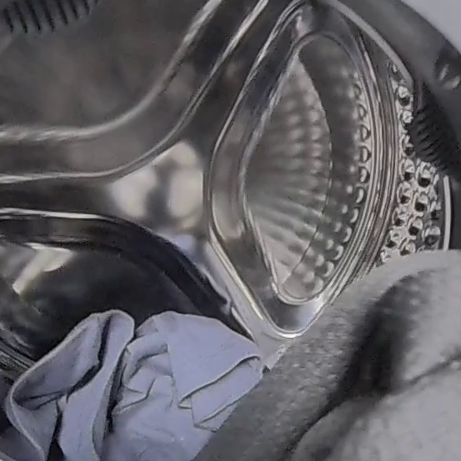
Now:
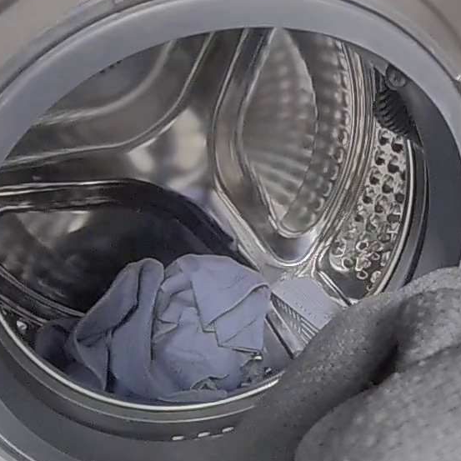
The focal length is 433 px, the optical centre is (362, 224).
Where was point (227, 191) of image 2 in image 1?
[224, 244]
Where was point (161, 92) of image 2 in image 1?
[156, 119]
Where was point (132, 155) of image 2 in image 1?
[117, 188]
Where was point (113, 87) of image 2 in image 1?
[104, 105]
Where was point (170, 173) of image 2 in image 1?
[160, 219]
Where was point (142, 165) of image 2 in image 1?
[128, 204]
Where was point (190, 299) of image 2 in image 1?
[164, 366]
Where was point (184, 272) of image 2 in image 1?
[160, 332]
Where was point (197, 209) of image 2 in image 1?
[187, 262]
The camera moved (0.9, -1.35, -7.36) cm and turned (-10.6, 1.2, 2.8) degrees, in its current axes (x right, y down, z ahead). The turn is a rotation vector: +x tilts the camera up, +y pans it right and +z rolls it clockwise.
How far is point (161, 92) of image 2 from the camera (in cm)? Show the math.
In image 1: (156, 119)
Lens distortion: too large to triangulate
Depth by eye ~ 39.5 cm
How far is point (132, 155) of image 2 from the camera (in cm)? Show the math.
In image 1: (117, 188)
Lens distortion: too large to triangulate
Depth by eye ~ 40.9 cm
